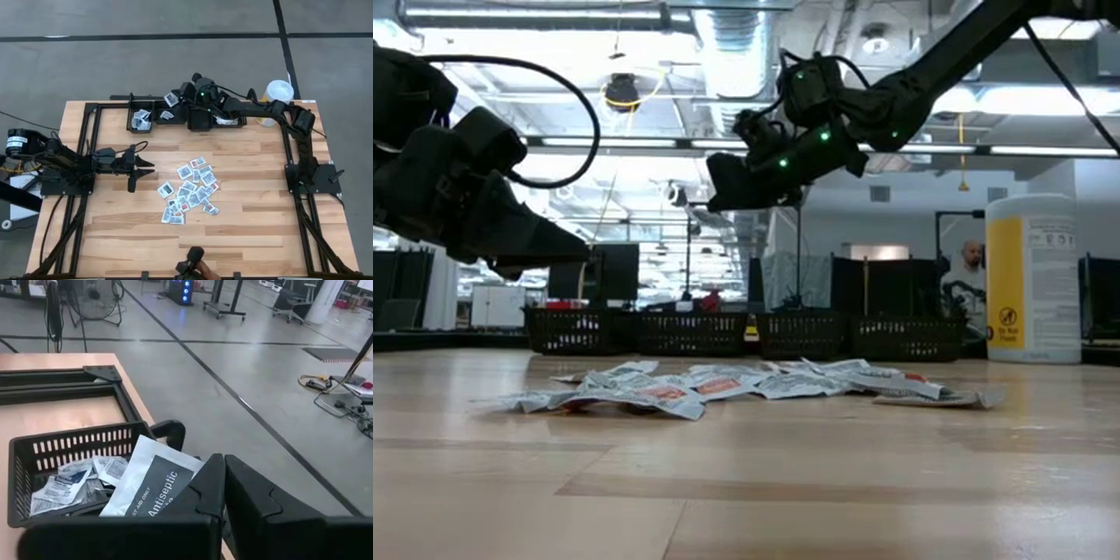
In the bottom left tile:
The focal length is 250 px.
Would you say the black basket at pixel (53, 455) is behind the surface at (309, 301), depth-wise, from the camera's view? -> no
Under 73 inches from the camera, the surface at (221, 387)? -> no
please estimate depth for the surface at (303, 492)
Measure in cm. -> Somewhere near 154.1 centimeters.
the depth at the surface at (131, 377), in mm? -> Around 2282 millimeters.
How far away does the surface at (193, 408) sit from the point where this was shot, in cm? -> Around 206.3 centimeters.
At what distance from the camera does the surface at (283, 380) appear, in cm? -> Looks like 288.9 centimeters.
